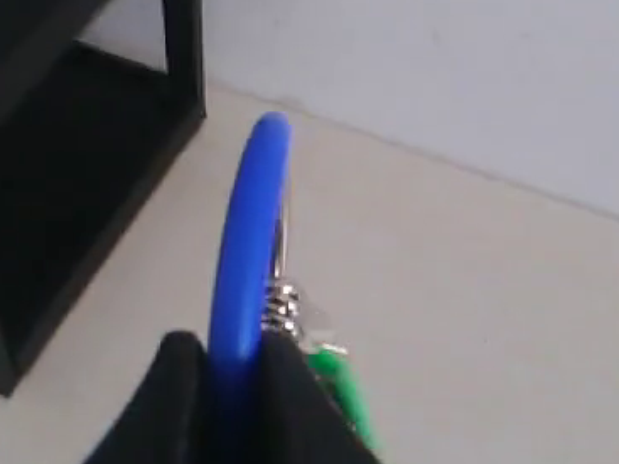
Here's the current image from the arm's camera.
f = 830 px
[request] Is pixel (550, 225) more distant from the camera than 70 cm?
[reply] no
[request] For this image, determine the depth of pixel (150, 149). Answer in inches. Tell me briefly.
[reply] The estimated depth of pixel (150, 149) from the camera is 20.4 in.
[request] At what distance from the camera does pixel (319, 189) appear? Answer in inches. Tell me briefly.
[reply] The camera sees pixel (319, 189) at a depth of 20.8 in.
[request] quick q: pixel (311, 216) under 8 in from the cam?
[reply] no
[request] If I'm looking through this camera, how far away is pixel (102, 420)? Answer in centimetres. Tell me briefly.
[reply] The estimated depth of pixel (102, 420) from the camera is 42.5 cm.
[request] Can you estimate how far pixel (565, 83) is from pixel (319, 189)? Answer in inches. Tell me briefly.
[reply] From pixel (319, 189) to pixel (565, 83) it is 6.2 in.
